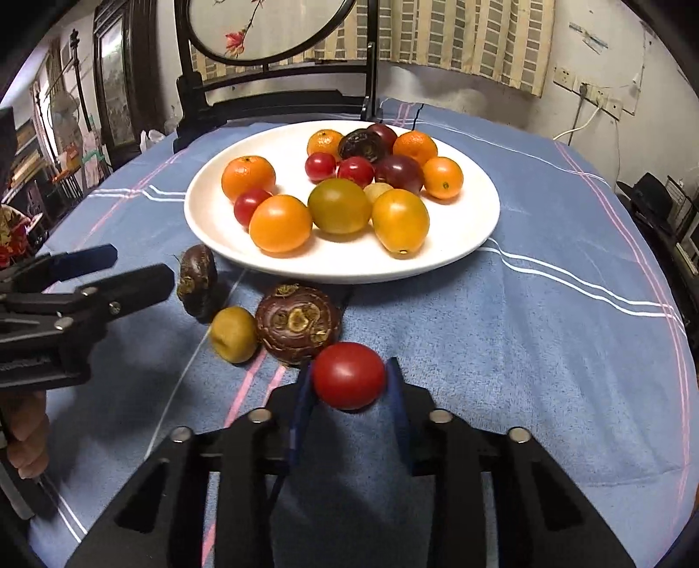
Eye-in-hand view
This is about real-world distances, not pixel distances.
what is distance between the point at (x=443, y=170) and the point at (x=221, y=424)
roughly 22.8 cm

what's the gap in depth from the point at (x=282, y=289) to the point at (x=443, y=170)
roughly 6.0 cm

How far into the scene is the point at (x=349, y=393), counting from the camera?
roughly 10.2 cm

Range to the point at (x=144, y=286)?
roughly 9.2 cm

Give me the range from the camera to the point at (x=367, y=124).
roughly 27.1 cm

